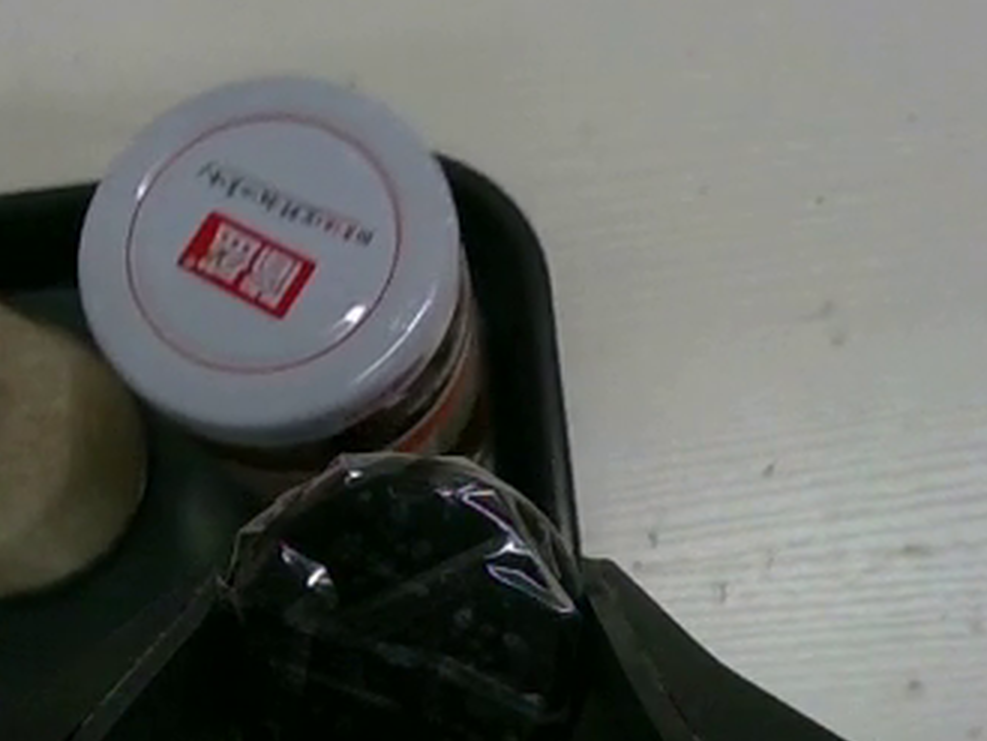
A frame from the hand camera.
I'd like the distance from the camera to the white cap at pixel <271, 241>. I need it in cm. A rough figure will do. 19 centimeters.
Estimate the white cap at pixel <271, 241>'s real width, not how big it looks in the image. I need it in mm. 60 millimeters.
